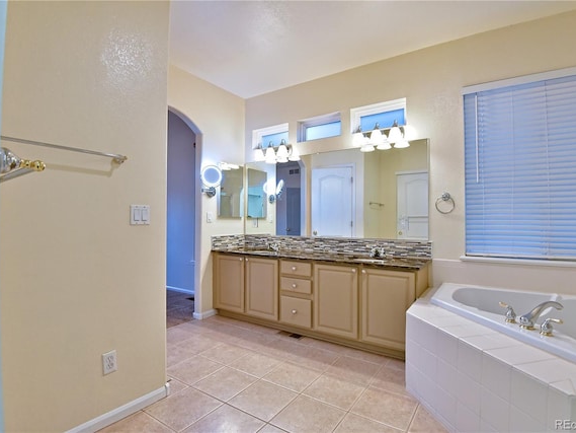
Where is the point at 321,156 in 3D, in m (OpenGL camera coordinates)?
(0.39, 0.69, -3.31)

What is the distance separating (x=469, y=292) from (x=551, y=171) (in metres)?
1.13

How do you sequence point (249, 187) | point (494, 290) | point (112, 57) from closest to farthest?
1. point (112, 57)
2. point (494, 290)
3. point (249, 187)

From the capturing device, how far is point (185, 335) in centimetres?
290

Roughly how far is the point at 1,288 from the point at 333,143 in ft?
9.42

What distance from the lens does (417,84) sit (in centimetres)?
272

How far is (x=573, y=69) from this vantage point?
2.11 m

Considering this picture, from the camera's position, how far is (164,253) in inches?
75.6

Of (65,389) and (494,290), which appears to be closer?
(65,389)

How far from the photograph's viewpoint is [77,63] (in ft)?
5.04

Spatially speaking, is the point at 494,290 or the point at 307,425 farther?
the point at 494,290

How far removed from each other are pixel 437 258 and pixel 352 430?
5.42 ft

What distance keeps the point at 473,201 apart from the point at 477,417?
1.72 metres

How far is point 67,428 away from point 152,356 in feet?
1.56

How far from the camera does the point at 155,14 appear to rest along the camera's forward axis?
1863 millimetres

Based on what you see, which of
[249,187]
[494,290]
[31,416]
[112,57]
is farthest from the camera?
[249,187]

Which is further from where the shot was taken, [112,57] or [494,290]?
[494,290]

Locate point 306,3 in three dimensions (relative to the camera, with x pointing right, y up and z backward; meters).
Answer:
(0.14, 1.58, -2.13)

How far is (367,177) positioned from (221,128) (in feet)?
6.27

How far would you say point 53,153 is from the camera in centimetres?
147

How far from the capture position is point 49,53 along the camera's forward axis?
1442 mm

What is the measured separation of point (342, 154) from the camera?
3168 mm

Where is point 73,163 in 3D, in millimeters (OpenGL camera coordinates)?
(-1116, 275, -1533)
